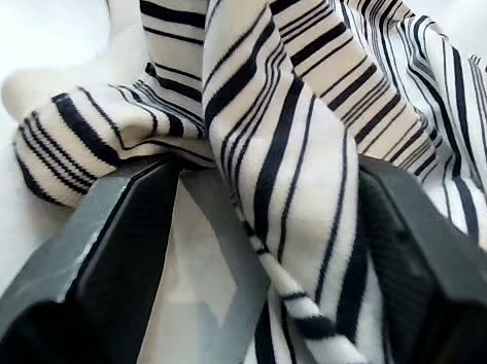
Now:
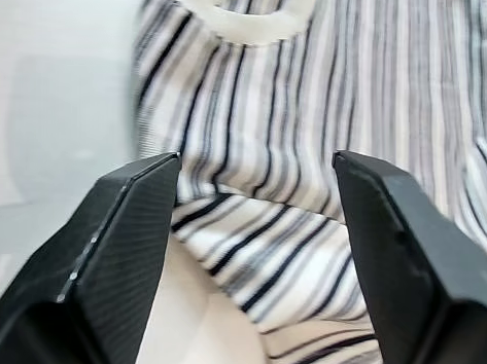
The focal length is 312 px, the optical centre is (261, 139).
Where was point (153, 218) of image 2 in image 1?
on the gripper
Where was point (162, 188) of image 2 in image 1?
on the gripper
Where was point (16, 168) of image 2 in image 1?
out of view
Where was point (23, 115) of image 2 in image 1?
out of view
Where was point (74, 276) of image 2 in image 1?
on the gripper
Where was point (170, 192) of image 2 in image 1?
on the gripper
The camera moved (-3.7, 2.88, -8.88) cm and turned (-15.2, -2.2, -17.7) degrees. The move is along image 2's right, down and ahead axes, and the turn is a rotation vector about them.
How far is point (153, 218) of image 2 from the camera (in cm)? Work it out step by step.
In image 1: it moves with the camera, so can't triangulate
Depth ≈ 8.2 cm
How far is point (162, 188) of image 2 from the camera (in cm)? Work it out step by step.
In image 1: it moves with the camera, so can't triangulate
Depth ≈ 8.8 cm
